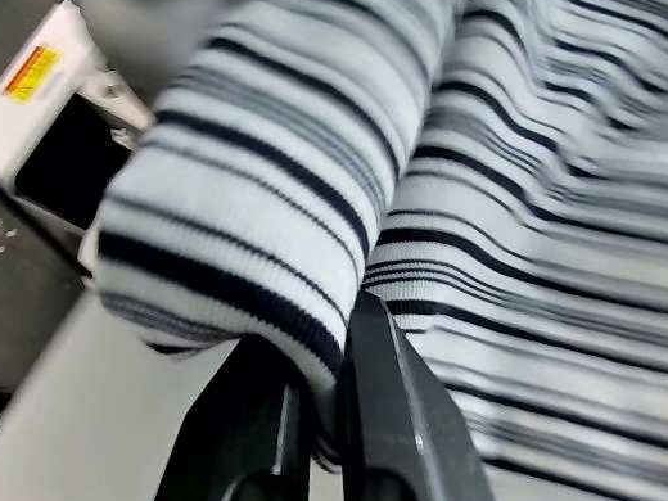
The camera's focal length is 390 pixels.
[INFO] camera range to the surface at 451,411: 59mm.
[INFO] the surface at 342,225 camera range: 71mm.
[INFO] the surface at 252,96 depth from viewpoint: 78mm.
